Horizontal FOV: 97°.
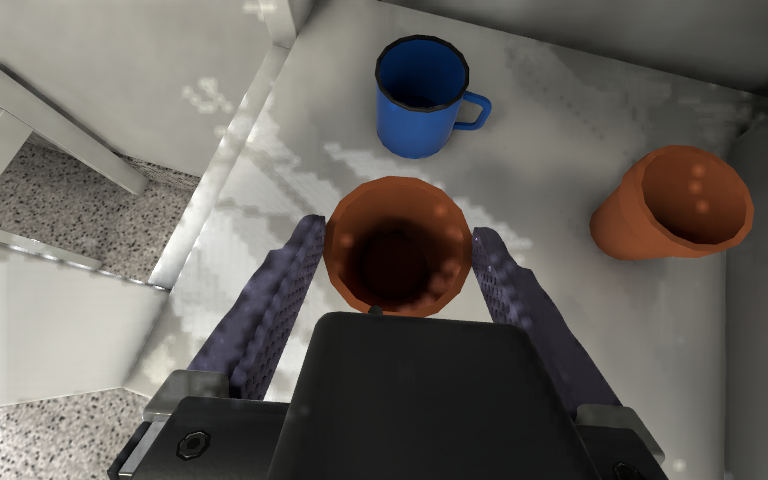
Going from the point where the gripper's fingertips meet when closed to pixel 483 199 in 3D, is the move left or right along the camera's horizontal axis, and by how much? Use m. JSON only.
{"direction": "right", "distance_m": 0.092}

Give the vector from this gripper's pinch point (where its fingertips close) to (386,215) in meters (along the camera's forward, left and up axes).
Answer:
(0.034, 0.006, 0.013)

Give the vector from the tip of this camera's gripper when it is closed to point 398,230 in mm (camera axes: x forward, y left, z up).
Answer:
(54, -2, 4)

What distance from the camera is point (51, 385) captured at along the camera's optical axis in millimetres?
220

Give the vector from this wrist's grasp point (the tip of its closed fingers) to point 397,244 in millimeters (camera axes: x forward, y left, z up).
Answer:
(57, -2, -5)

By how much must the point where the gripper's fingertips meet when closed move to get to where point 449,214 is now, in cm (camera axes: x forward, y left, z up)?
(0.2, -2.6, 1.1)

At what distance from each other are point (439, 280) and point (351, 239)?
5.4cm

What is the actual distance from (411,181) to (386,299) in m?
0.082

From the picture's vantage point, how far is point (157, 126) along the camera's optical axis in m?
1.020

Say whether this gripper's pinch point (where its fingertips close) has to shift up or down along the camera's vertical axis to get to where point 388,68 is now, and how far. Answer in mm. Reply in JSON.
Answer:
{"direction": "up", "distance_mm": 159}

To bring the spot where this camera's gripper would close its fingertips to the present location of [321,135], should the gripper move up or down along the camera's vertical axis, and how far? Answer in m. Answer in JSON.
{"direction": "up", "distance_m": 0.108}

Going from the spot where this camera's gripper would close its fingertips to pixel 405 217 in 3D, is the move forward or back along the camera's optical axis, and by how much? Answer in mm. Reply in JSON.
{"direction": "forward", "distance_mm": 36}

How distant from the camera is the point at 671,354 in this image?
0.985 ft

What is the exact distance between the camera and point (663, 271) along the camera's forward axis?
1.059 ft

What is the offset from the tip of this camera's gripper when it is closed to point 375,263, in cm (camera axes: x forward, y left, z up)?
(5.4, 1.3, -1.7)

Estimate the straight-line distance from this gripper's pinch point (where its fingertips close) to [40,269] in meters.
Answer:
0.201

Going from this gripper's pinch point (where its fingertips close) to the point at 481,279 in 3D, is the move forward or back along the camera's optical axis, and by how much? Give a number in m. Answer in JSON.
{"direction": "back", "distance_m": 0.023}

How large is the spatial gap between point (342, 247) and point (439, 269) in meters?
0.057

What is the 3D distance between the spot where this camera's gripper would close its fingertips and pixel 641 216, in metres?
0.203

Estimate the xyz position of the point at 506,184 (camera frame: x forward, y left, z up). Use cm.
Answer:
(34.7, -12.4, 5.6)
